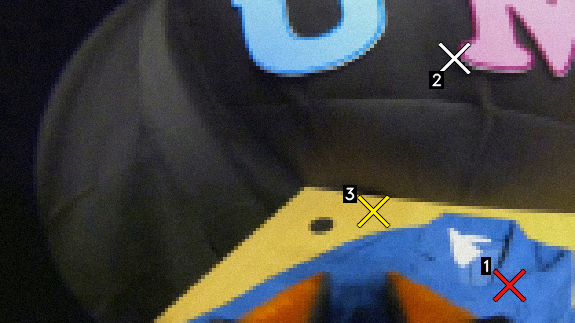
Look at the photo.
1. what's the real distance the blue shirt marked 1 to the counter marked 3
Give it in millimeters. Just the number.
334
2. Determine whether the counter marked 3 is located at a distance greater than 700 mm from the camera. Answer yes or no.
No
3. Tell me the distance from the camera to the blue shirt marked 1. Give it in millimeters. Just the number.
134
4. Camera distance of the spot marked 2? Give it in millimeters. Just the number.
219
